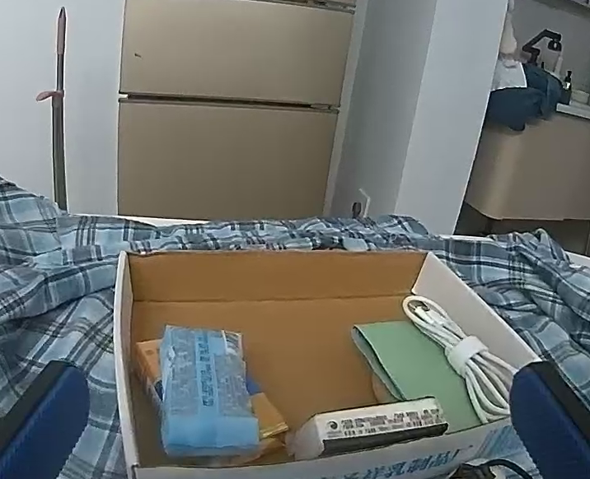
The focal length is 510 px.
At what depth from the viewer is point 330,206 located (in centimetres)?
189.8

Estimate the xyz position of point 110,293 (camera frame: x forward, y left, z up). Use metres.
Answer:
(0.344, 0.132, -0.039)

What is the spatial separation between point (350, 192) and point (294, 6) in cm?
81.0

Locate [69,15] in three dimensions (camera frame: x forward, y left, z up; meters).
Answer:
(1.343, 0.700, 0.685)

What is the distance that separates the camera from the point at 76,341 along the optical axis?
0.285 m

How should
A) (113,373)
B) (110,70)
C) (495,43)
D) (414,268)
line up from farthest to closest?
(110,70) > (495,43) > (414,268) > (113,373)

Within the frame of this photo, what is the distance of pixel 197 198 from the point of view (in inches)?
47.35

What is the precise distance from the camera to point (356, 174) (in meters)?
1.698

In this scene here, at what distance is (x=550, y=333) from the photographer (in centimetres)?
37.0

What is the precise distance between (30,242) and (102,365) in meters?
0.164

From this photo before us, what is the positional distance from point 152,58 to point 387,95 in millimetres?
745

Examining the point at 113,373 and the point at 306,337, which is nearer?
the point at 113,373

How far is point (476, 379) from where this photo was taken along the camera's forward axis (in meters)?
0.271

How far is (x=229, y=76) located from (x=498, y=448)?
1.006 m

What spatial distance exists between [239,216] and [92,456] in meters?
1.048

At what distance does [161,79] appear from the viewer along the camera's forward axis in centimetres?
105.3

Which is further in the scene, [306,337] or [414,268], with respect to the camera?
[414,268]

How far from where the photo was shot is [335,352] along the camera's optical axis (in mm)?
329

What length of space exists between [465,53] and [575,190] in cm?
70.5

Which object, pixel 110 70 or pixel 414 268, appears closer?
pixel 414 268

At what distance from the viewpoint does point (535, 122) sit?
1.400 metres

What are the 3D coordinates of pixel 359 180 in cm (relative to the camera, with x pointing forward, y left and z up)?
(168.3, -21.7, 19.7)

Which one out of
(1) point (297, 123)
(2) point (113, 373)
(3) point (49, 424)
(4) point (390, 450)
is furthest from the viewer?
(1) point (297, 123)
